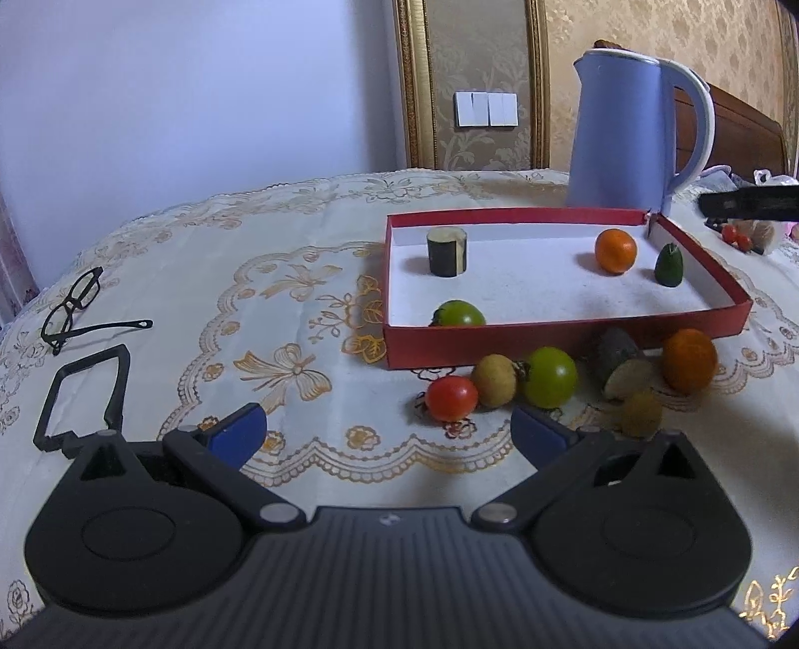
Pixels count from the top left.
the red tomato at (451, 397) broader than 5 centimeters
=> no
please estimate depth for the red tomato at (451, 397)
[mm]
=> Relative to the camera, the red tomato at (451, 397) sits at a depth of 190 millimeters.
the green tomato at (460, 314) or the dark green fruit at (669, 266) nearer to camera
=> Comparing how far the green tomato at (460, 314) and the dark green fruit at (669, 266) are from the camera, the nearer is the green tomato.
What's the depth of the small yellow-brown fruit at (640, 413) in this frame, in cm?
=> Seen from the camera, the small yellow-brown fruit at (640, 413) lies at a depth of 16.2 centimeters.
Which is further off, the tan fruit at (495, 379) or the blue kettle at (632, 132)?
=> Between the tan fruit at (495, 379) and the blue kettle at (632, 132), the greater distance from the camera belongs to the blue kettle.
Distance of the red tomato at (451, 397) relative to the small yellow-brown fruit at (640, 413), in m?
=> The straight-line distance between the small yellow-brown fruit at (640, 413) and the red tomato at (451, 397) is 0.107 meters.
